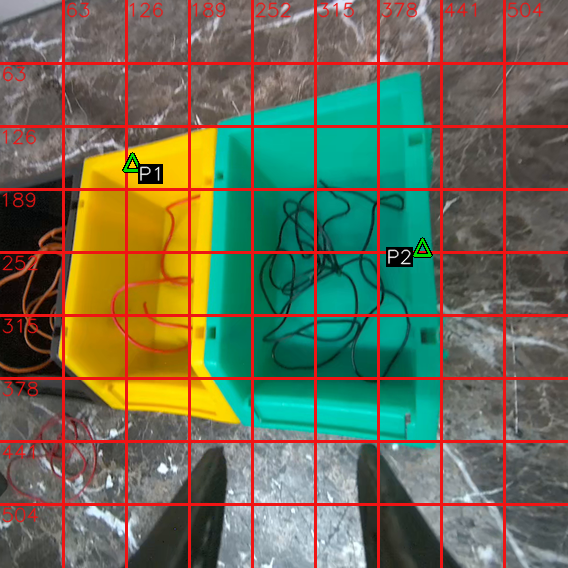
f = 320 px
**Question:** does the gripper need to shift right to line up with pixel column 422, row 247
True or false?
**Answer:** True.

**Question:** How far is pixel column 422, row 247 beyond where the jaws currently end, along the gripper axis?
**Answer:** ~7.6cm.

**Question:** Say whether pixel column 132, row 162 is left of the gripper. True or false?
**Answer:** True.

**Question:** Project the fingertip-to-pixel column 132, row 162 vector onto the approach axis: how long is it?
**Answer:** ~18.4cm.

